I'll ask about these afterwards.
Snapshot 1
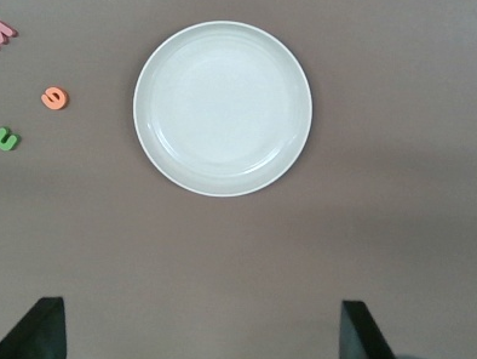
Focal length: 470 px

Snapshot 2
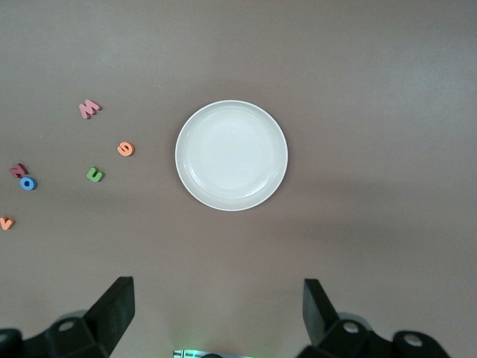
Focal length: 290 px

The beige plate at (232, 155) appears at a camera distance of 52.7cm.
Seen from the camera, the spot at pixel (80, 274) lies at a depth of 60.4cm.
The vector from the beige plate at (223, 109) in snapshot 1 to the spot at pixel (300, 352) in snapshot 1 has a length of 34.3cm.
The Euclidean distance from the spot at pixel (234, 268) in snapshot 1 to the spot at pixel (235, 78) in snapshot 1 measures 24.2cm.
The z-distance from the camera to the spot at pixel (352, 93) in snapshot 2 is 50.3cm.
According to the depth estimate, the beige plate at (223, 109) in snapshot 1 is 53.4cm from the camera.
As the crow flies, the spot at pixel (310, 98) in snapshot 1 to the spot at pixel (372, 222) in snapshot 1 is 18.0cm.
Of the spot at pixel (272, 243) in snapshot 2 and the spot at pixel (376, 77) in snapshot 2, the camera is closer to the spot at pixel (376, 77) in snapshot 2.
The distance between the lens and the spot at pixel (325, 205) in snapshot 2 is 55.5cm.
